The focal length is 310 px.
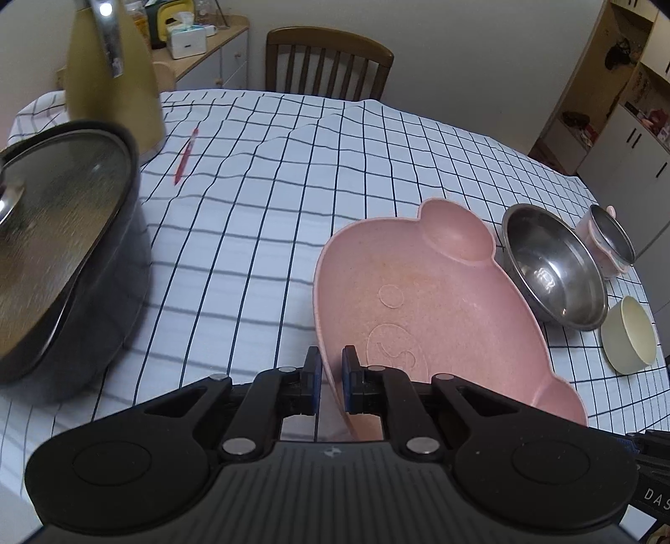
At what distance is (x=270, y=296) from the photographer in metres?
0.280

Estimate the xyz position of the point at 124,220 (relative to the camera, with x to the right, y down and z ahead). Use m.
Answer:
(-0.130, -0.037, 0.164)

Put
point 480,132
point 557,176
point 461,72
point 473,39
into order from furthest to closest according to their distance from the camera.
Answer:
point 480,132 → point 461,72 → point 473,39 → point 557,176

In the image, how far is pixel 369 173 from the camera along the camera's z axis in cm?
40.3

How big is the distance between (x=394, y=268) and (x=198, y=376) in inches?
6.83

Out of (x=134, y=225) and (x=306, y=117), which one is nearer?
(x=134, y=225)

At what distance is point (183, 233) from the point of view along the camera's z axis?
30.3 centimetres

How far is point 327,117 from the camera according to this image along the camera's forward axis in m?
0.459

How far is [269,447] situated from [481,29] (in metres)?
1.275

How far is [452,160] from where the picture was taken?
463 millimetres

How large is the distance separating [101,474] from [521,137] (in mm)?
1548

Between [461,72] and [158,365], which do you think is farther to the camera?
[461,72]

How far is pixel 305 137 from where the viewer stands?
422 millimetres

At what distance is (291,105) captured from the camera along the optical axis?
18.80 inches

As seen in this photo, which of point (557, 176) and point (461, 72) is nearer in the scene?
point (557, 176)

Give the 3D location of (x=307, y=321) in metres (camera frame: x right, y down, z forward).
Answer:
(-0.021, 0.037, 0.273)

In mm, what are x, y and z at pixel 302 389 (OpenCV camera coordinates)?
(-9, 37, 101)

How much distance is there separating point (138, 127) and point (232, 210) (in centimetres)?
18.9

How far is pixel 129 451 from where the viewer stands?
0.156ft

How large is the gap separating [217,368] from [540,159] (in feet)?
9.749

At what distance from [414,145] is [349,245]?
36.1 cm

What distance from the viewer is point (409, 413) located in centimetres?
7.1

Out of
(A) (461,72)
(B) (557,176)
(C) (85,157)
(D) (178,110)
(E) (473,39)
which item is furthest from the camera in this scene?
(A) (461,72)
